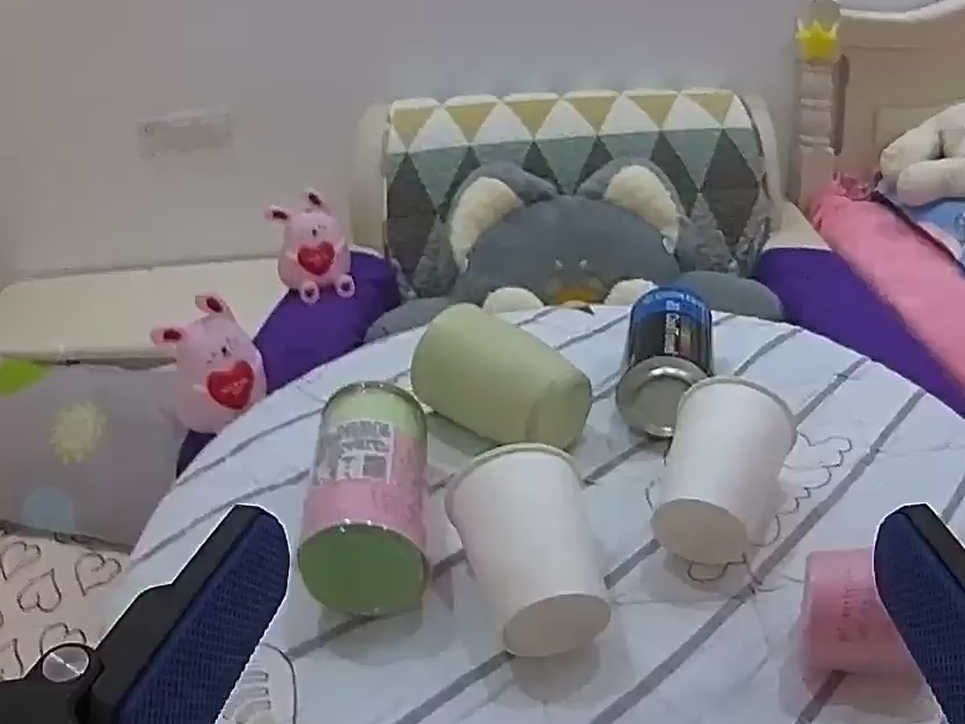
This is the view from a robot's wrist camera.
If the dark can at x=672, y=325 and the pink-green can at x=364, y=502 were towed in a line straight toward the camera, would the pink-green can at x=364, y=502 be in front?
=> yes
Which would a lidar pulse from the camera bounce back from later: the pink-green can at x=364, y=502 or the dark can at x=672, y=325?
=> the dark can
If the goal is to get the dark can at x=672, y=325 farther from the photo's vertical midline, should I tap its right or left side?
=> left
